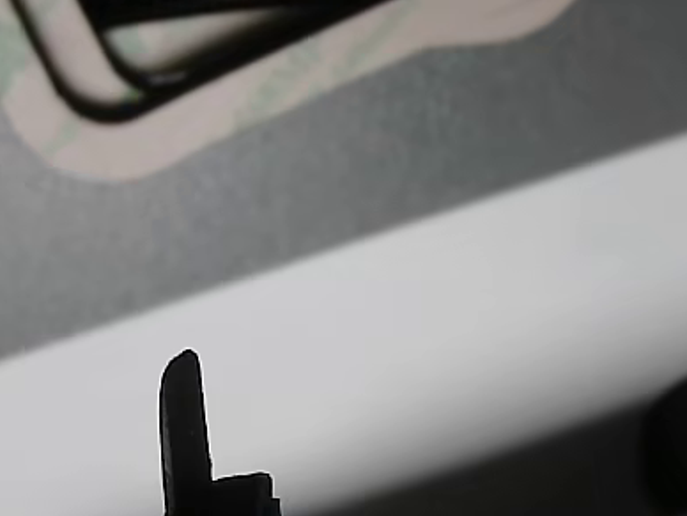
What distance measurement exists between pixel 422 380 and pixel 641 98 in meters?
0.091

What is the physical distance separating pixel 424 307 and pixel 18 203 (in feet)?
0.331

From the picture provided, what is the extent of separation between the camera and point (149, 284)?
0.277 m

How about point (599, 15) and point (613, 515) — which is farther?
point (613, 515)

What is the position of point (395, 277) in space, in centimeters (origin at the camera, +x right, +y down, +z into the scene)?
(1.2, 0.5, 29.0)

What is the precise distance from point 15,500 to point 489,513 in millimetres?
134

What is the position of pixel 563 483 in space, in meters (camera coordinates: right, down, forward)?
(0.063, 0.064, 0.341)

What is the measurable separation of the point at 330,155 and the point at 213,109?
0.040m

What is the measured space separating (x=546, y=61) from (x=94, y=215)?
10.4 centimetres

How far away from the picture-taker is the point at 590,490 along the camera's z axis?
34.6 centimetres

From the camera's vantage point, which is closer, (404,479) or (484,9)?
(484,9)

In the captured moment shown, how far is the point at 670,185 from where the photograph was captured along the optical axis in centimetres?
28.9

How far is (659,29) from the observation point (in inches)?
10.35

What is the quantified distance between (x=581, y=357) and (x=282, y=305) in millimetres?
82

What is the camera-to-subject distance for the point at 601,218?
0.291 meters

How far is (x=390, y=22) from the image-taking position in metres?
0.229

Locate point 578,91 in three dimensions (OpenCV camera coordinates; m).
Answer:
(0.052, -0.037, 0.269)

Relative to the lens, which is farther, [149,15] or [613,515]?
[613,515]

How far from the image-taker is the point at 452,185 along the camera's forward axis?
27.8 cm

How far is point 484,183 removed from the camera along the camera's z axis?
279 mm

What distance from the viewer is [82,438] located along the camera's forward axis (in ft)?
0.980
